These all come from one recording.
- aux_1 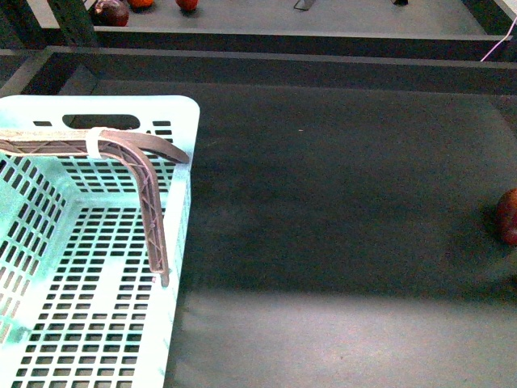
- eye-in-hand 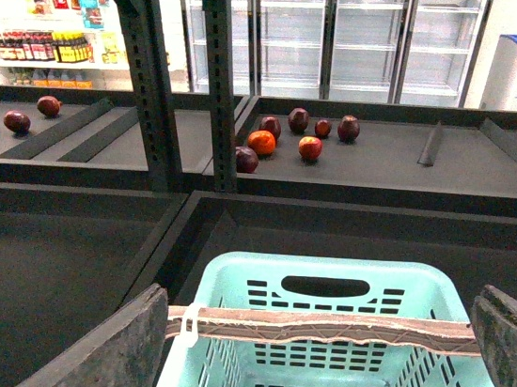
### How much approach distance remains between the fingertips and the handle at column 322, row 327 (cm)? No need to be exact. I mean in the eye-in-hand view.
8

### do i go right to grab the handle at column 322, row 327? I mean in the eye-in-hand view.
yes

